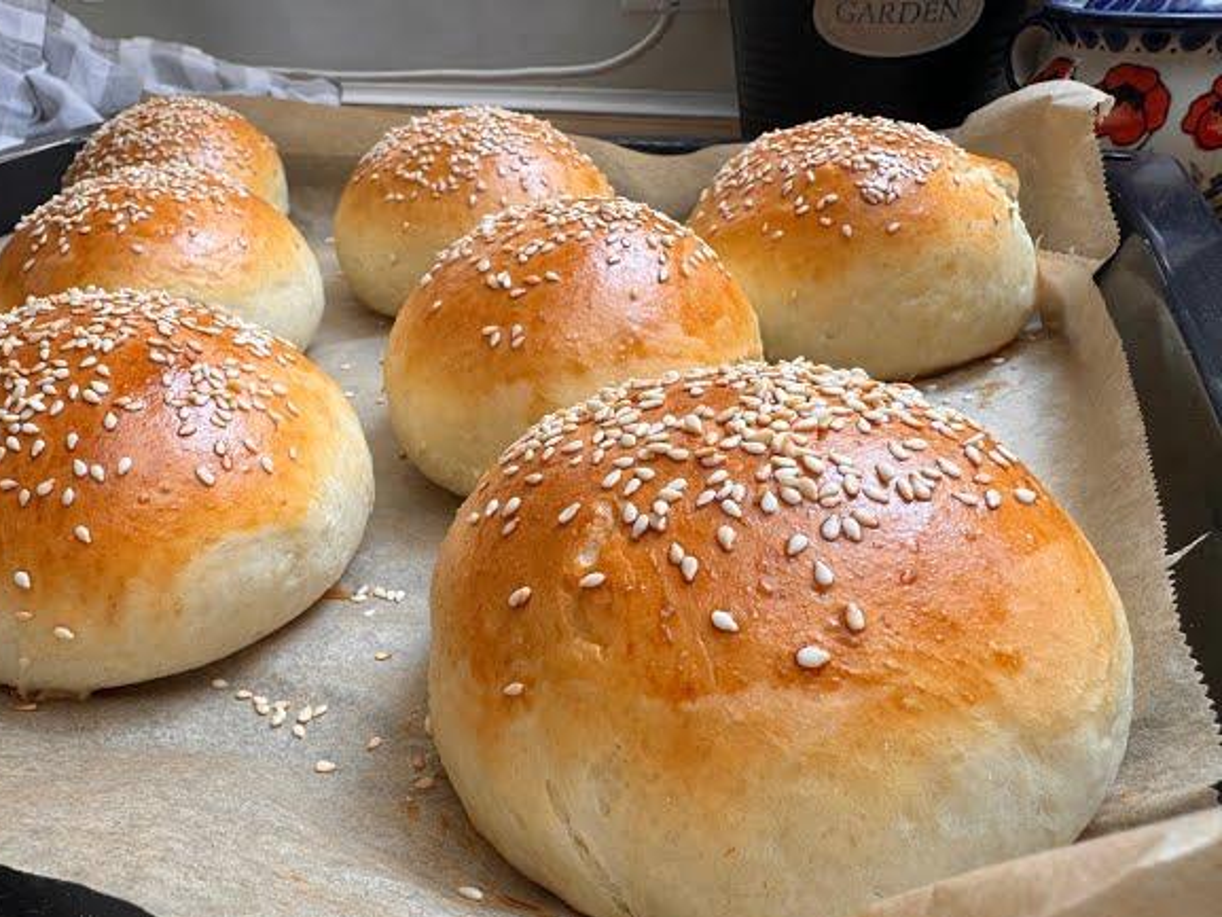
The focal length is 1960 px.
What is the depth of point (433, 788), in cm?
32.9
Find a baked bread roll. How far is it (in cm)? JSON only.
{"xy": [767, 653], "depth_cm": 28.2}
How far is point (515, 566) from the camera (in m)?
0.307
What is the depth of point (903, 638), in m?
0.282
